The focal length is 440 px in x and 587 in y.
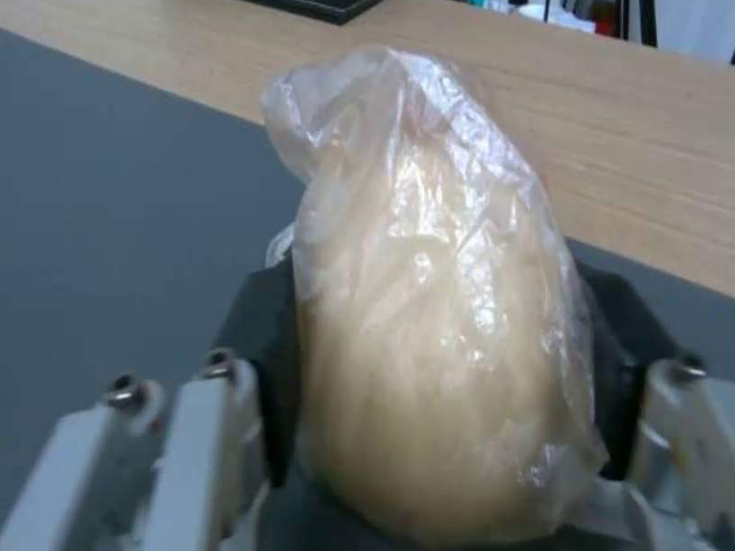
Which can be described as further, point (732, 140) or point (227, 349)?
point (732, 140)

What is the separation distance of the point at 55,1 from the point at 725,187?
466 millimetres

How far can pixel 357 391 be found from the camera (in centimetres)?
9.3

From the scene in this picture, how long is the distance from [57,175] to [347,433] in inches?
6.85

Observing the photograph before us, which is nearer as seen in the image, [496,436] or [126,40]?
[496,436]

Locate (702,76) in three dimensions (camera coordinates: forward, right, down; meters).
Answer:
(0.299, 0.240, -0.107)

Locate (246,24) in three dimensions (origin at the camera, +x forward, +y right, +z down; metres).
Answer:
(0.335, -0.091, -0.142)

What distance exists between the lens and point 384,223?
3.78 inches

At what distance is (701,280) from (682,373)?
0.11m

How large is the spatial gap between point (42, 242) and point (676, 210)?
0.26m

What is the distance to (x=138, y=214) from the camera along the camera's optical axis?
0.18 meters

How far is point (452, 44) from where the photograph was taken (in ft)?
1.05

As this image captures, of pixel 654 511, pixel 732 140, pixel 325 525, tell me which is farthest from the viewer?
pixel 732 140

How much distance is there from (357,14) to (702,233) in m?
0.28

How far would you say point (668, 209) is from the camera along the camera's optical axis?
0.626 ft

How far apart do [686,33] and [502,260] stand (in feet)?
8.71

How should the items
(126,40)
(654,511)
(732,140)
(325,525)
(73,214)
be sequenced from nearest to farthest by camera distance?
(654,511) → (325,525) → (73,214) → (732,140) → (126,40)

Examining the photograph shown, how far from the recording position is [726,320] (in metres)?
0.15

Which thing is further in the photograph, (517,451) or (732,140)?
(732,140)

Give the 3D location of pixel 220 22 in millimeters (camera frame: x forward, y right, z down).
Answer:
(336, -110, -144)

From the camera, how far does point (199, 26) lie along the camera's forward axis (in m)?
0.33

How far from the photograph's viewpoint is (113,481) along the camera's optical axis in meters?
0.07

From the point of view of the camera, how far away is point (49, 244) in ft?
0.55
